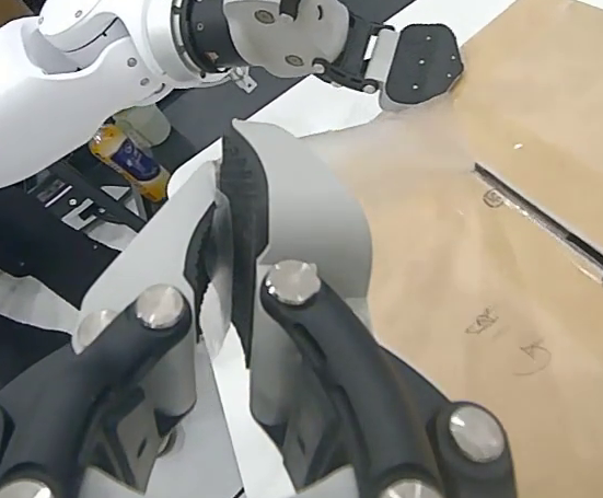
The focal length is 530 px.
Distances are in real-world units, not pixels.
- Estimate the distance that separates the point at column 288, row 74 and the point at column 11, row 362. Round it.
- about 69cm
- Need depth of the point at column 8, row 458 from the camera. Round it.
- about 7cm
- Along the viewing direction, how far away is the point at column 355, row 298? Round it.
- about 10cm
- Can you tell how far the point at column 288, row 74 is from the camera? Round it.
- about 32cm
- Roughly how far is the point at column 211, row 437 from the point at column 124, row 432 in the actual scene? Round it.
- about 114cm
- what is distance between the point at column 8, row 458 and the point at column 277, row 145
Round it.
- about 7cm
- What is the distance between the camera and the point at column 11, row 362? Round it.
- about 79cm
